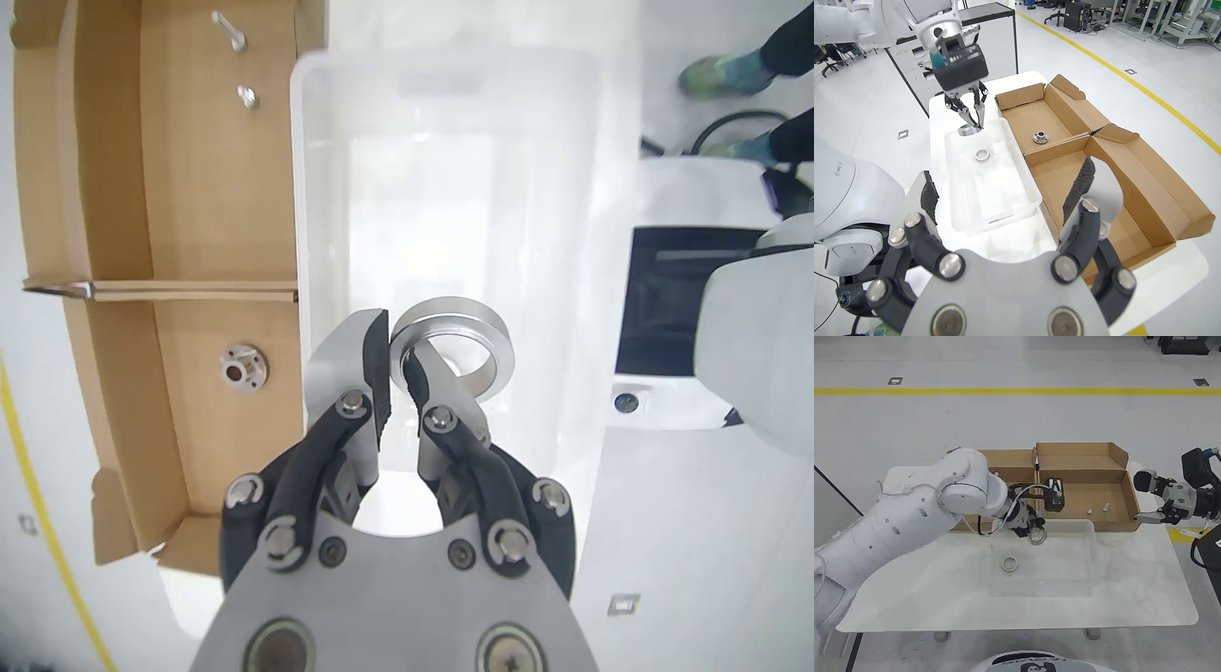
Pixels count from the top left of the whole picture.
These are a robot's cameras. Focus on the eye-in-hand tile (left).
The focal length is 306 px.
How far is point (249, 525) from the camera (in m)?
0.068
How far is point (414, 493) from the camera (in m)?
0.350
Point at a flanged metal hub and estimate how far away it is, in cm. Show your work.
Position in the image: (242, 368)
Opposite edges: (220, 368), (268, 368)
Size in the image = 268 - 220 = 48 px
Physical size ≈ 4.8 cm
Distance from the camera = focal length × physical size / size in the image = 306 × 4.8 / 48 = 30.6 cm
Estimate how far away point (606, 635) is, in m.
1.106
